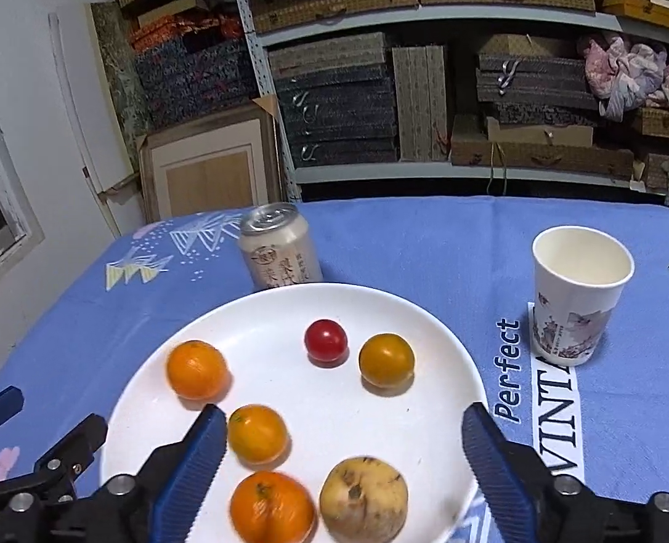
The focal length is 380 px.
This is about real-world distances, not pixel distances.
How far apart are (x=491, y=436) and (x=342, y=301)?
8.67 inches

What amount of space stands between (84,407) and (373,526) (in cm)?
30.0

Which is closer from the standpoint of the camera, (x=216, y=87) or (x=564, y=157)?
(x=564, y=157)

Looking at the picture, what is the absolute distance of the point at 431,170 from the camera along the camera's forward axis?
1.208 metres

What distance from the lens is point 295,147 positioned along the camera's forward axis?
1.323 m

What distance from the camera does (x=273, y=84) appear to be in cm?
121.0

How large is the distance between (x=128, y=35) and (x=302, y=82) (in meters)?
0.885

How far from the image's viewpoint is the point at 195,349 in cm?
26.1

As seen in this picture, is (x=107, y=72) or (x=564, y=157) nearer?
(x=564, y=157)

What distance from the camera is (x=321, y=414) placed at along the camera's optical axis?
9.60 inches

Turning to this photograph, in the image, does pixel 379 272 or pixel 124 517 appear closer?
pixel 124 517

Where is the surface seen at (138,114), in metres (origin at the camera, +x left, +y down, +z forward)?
(0.852, -0.705, 1.407)

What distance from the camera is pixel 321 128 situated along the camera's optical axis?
4.117 ft

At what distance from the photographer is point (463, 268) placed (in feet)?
1.158

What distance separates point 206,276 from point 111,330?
0.135 meters

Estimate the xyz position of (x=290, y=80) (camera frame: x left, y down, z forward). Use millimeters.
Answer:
(153, -660, 1183)

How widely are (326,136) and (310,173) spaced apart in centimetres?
15.3

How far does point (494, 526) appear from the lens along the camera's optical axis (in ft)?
0.527

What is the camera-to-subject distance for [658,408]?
180 millimetres

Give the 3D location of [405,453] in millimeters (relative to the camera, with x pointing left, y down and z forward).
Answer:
(-43, 109, 207)

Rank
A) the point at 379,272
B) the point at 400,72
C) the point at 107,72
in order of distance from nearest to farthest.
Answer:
the point at 379,272, the point at 400,72, the point at 107,72

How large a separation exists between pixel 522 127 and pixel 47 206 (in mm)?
1631

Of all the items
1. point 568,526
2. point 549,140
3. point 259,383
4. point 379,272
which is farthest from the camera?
point 549,140
